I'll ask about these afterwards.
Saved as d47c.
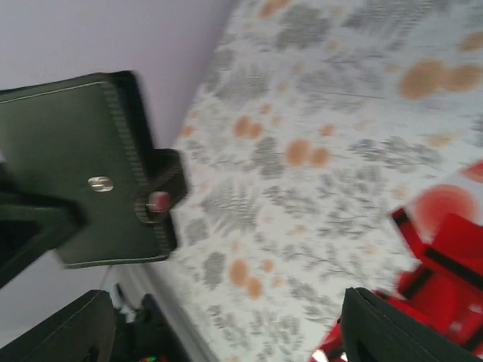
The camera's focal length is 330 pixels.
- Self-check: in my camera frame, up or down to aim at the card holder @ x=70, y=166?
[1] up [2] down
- [1] up
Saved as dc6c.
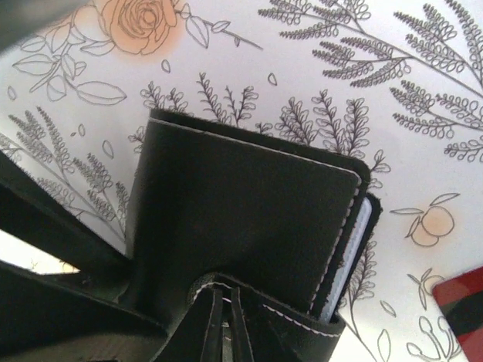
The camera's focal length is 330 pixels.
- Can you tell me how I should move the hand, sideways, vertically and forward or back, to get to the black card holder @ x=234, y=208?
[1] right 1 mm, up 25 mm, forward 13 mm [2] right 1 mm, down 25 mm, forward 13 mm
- [1] right 1 mm, up 25 mm, forward 13 mm
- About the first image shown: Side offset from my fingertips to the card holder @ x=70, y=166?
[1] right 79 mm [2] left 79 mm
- [2] left 79 mm
